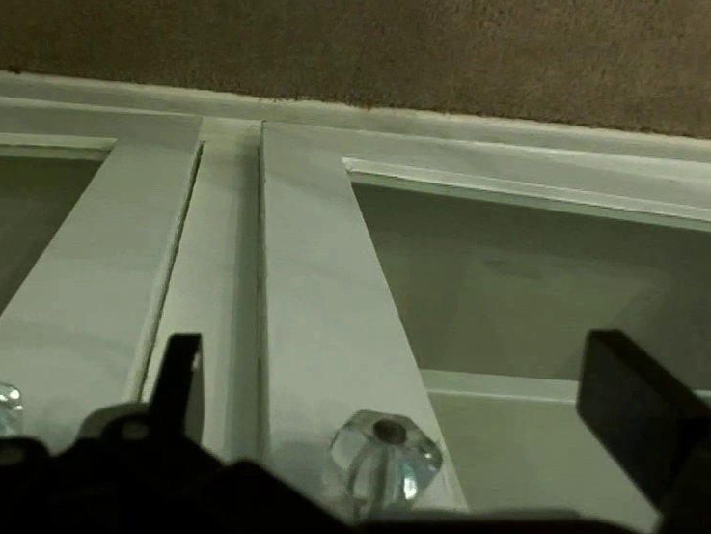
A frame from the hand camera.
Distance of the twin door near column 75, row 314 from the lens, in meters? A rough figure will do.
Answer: roughly 0.28 m
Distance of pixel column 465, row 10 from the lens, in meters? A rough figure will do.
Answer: roughly 0.66 m
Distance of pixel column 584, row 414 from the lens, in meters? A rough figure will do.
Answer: roughly 0.17 m
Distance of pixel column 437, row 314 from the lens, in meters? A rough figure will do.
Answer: roughly 0.66 m
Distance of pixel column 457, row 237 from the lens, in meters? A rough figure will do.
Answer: roughly 0.62 m
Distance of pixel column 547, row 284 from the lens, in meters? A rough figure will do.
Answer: roughly 0.66 m
